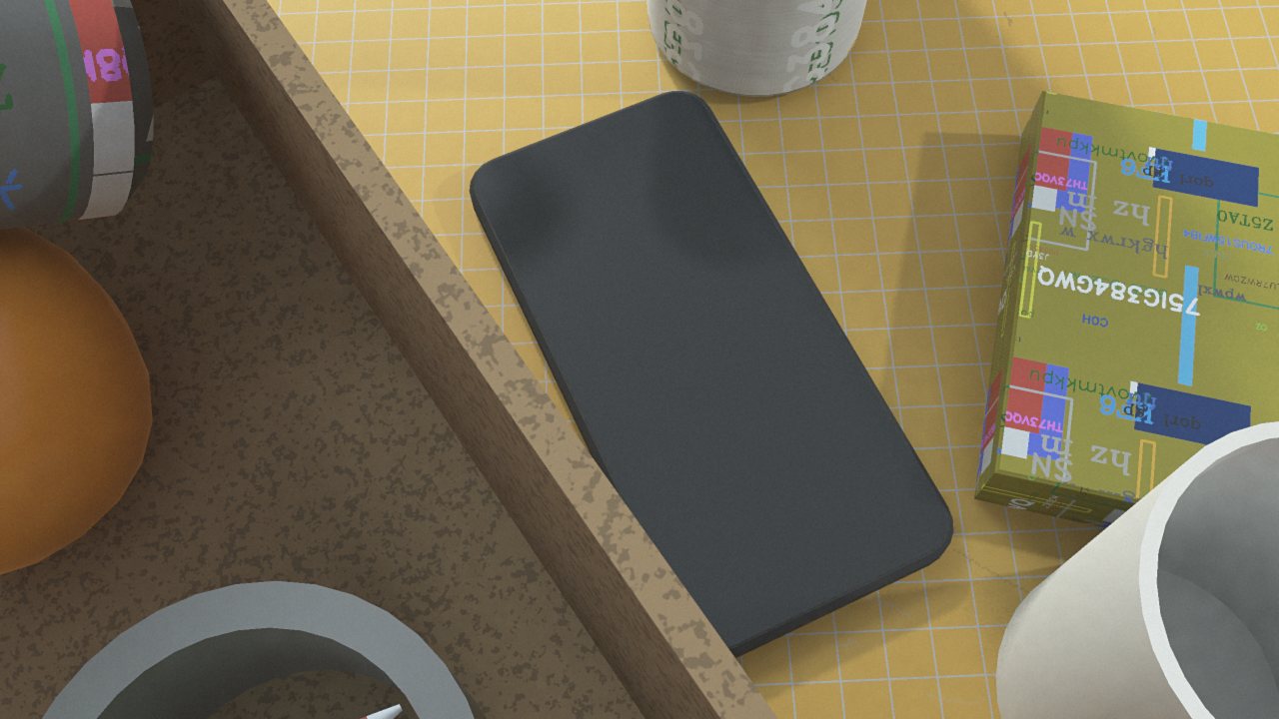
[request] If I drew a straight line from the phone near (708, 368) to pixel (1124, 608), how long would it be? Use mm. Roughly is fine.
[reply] 132 mm
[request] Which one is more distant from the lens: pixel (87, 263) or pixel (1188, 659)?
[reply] Pixel (87, 263)
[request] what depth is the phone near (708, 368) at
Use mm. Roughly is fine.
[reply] 320 mm
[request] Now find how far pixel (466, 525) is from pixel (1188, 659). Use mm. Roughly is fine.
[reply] 179 mm
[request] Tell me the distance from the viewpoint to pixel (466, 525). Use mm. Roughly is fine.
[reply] 308 mm
